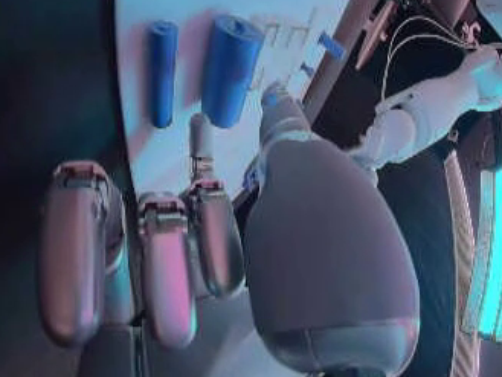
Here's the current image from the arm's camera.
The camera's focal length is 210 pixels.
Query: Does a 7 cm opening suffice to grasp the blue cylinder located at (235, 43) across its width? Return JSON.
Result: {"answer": true}
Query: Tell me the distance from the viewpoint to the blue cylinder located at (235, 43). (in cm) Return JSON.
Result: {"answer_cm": 11}
